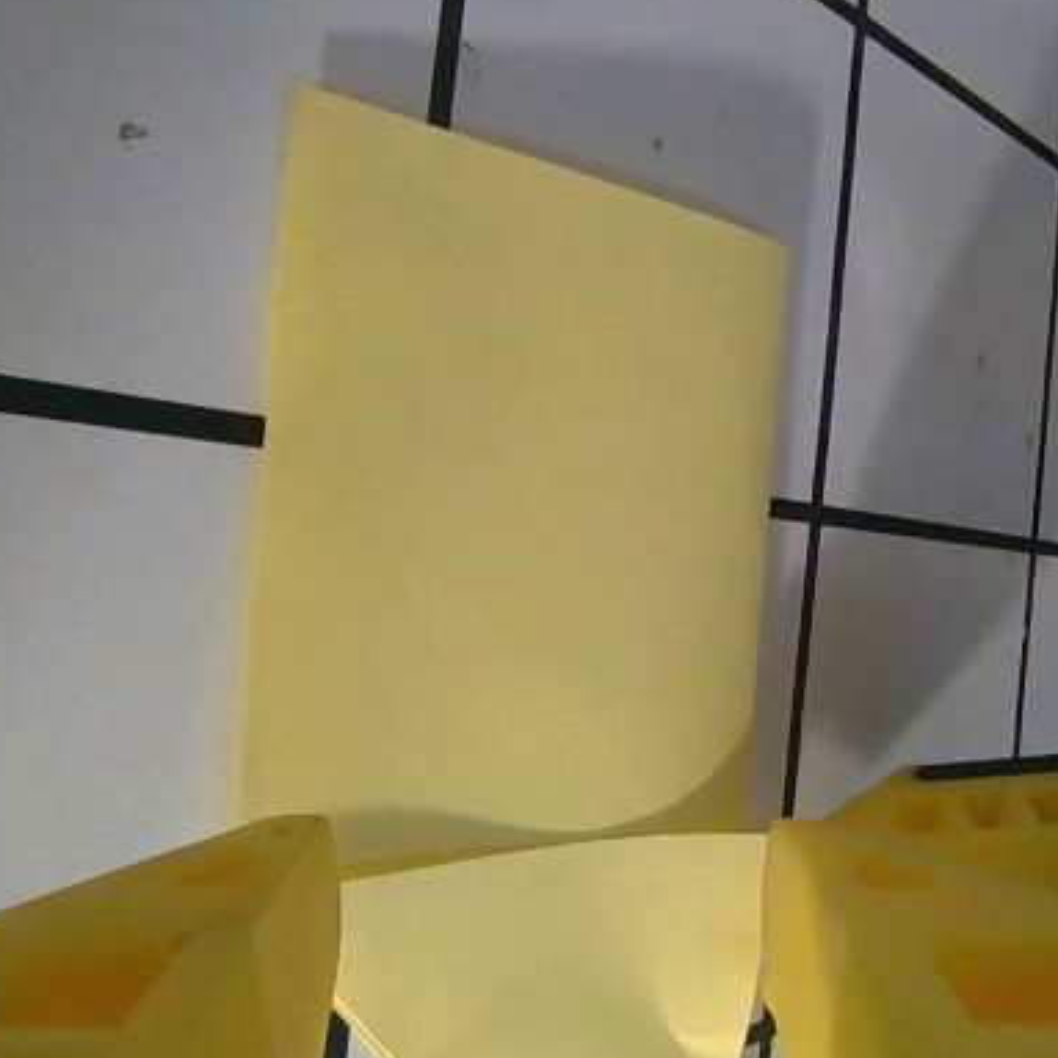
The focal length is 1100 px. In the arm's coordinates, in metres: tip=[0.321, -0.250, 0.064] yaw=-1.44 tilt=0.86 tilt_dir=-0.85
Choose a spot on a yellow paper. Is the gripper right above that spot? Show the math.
Yellow paper: pixel (509, 562)
Where the gripper would land: (232, 744)
Offset right in the image ≈ 0.044 m
Offset up in the image ≈ 0.019 m
Image right, in the arm's axes = (cos(yaw), sin(yaw)) = (cos(-1.44), sin(-1.44)) = (0.130, -0.991)
Image up, in the arm's axes = (-sin(yaw), cos(yaw)) = (0.991, 0.130)
Move = offset right · image right + offset up · image up = 0.044 · (0.130, -0.991) + 0.019 · (0.991, 0.130) = (0.025, -0.041) m
New position = tip + move = (0.321, -0.250) + (0.025, -0.041) = (0.346, -0.291) m
Distance to move = √(0.025² + (-0.041)²) = 0.048 m
Lined up (within 0.02 m)? 0.048 ≥ 0.02, so no
